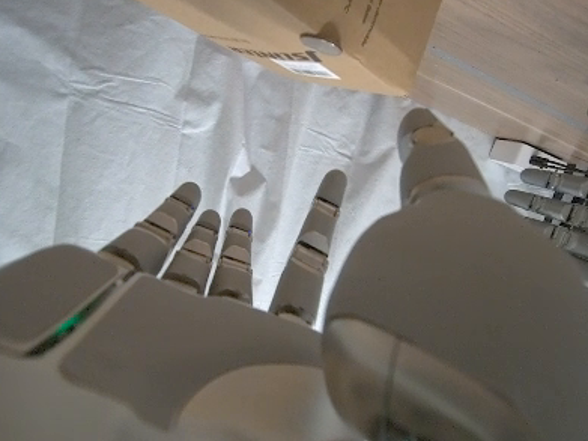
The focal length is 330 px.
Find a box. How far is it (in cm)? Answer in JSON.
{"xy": [322, 5], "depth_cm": 15.3}
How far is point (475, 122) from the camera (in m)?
0.676
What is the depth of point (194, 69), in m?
0.584
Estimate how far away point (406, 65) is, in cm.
19.7
